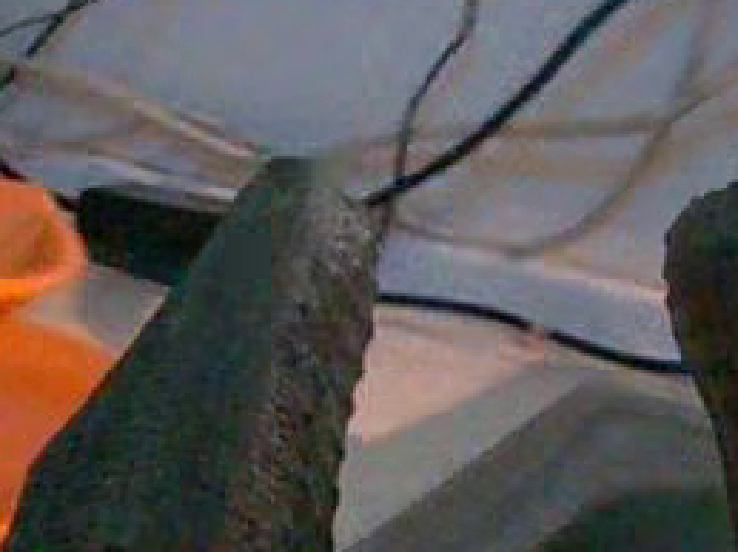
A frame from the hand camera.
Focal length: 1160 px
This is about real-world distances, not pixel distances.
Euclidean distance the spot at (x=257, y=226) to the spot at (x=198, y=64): 53.9 centimeters
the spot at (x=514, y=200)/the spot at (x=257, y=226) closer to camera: the spot at (x=257, y=226)
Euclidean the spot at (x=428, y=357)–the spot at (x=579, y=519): 14.6 centimeters
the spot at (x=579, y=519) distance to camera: 35.6 centimeters
